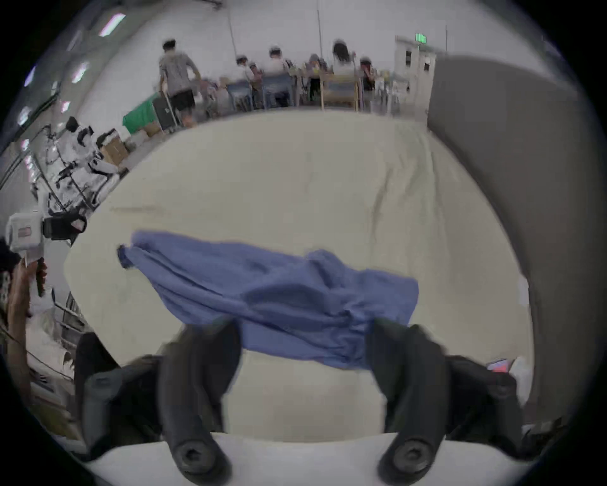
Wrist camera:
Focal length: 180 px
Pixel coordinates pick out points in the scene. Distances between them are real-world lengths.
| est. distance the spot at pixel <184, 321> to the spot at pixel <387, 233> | 45.1 centimeters |
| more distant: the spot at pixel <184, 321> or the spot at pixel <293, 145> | the spot at pixel <293, 145> |
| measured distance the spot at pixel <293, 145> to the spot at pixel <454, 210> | 66.6 centimeters |
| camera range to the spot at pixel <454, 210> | 40.4 centimeters |
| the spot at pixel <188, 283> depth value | 29.5 centimeters |
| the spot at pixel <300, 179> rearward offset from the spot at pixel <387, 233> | 15.4 centimeters |
